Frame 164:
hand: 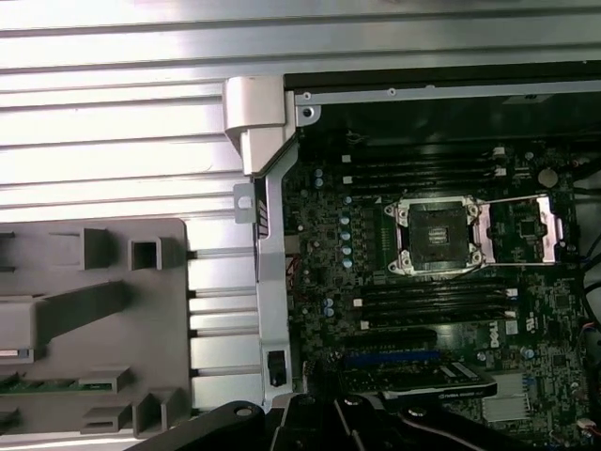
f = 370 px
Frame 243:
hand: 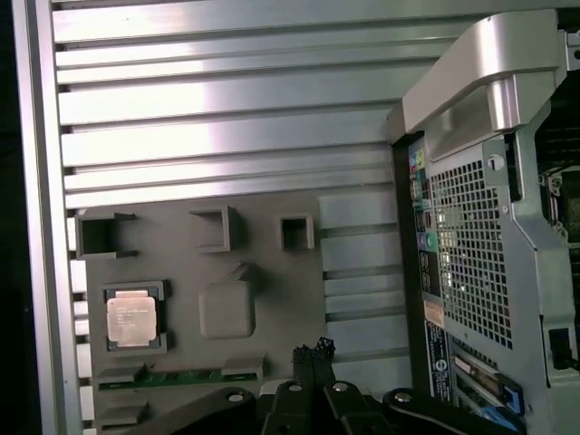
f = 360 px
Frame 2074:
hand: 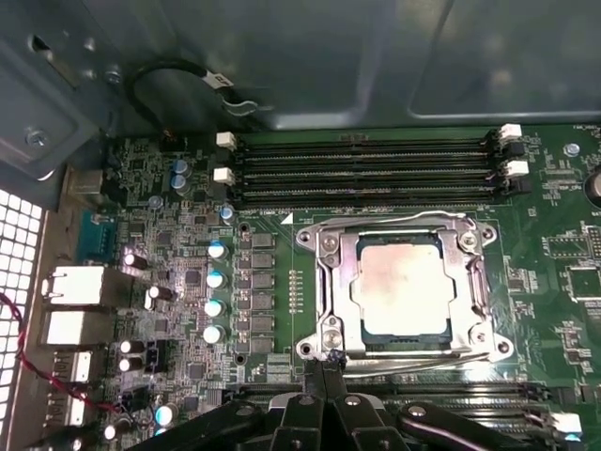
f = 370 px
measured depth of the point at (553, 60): 16.3 cm.
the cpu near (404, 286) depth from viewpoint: 18.0 cm.
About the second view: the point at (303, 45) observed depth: 34.4 cm.
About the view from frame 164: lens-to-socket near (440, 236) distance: 36.3 cm.
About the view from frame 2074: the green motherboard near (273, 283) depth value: 18.9 cm.
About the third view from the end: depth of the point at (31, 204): 37.8 cm.
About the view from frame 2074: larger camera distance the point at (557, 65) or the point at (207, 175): The point at (207, 175).
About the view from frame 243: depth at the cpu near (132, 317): 31.5 cm.
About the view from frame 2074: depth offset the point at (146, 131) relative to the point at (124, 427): 3.9 cm.
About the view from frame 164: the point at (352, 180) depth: 35.8 cm.
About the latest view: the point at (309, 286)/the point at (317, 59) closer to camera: The point at (317, 59).
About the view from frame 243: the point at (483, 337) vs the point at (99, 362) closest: The point at (483, 337).
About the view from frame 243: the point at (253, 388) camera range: 31.9 cm.
